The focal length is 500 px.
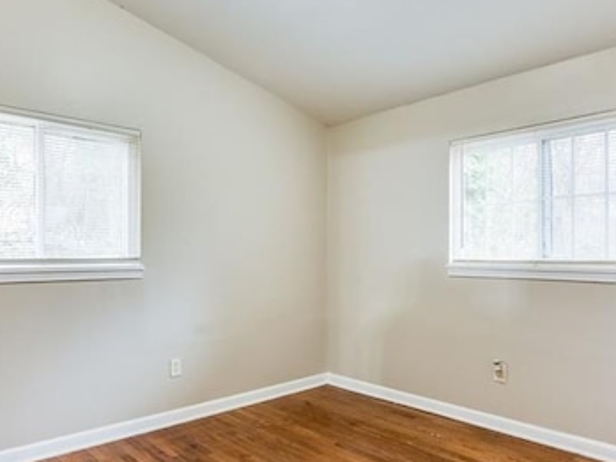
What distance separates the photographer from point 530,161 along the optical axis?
319 cm

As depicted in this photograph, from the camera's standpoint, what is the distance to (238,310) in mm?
3680

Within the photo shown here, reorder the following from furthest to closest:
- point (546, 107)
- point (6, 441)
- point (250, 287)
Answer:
point (250, 287)
point (546, 107)
point (6, 441)

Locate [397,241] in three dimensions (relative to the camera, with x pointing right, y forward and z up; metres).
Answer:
(0.66, 3.77, -0.09)

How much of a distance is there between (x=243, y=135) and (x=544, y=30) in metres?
2.03

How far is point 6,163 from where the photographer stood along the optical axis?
2674 mm

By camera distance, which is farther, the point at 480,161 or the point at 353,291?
the point at 353,291

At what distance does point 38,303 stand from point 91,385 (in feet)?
1.91

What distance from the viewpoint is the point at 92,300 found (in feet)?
9.57

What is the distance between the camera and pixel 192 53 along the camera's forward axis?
3.47m

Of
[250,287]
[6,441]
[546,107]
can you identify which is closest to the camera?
[6,441]

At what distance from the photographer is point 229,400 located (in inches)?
140

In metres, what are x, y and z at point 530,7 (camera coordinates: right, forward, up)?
(1.09, 2.58, 1.09)

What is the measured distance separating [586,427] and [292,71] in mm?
2863

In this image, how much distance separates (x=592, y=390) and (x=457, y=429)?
82cm

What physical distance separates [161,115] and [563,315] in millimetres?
2756

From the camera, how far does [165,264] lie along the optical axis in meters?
3.27

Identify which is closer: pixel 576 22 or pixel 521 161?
pixel 576 22

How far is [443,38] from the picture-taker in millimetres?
2913

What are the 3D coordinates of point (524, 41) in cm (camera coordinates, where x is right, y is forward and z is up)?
(117, 283, 102)

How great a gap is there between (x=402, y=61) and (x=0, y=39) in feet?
7.51

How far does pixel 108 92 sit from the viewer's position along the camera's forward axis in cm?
305

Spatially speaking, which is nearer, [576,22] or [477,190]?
[576,22]
